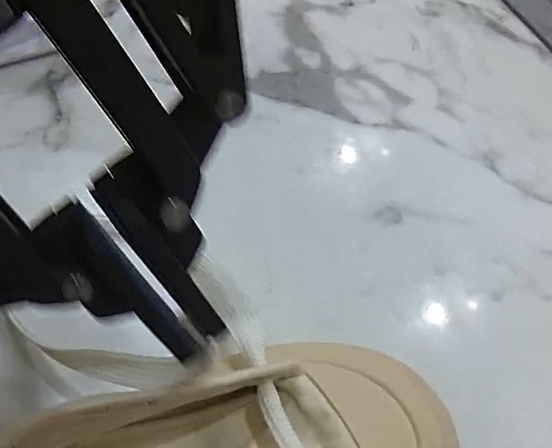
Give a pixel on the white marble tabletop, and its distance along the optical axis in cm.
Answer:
(498, 202), 39.5 cm

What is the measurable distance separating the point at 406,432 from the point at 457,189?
21.5cm

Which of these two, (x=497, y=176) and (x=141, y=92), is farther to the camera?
(x=497, y=176)

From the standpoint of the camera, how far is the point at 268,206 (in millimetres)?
356

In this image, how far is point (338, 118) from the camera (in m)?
0.415

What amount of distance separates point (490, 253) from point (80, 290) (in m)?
0.292

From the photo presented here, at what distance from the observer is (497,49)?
52.2cm

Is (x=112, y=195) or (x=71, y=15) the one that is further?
(x=112, y=195)

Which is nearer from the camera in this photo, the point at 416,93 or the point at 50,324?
the point at 50,324

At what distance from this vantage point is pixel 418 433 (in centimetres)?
21.9

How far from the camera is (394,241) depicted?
356 millimetres

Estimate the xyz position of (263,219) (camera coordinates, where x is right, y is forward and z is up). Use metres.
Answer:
(-0.007, 0.349, 0.003)

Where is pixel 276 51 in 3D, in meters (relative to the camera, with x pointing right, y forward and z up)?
(0.001, 0.453, 0.131)

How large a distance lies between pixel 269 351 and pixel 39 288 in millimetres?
138

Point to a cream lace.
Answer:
(292,440)

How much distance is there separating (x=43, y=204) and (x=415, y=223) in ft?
0.712

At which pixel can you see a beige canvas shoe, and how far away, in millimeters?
[333, 432], 215 millimeters

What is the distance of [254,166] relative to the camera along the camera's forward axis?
374 millimetres

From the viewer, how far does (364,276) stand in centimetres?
33.7

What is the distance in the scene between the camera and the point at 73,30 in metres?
0.107
